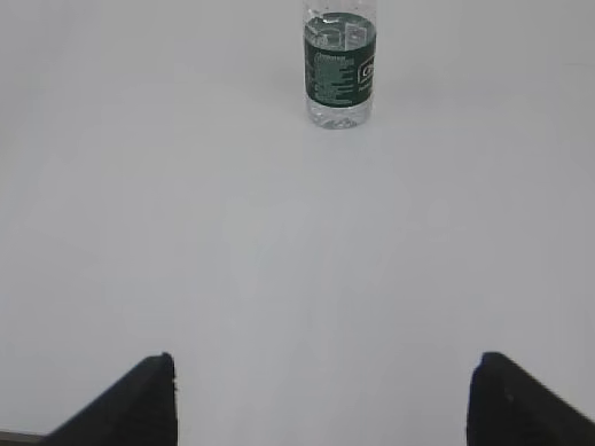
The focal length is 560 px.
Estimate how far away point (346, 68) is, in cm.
45.5
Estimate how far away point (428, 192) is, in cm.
46.1
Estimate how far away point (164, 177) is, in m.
0.473
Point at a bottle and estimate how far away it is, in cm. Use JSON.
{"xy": [341, 63], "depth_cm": 45.1}
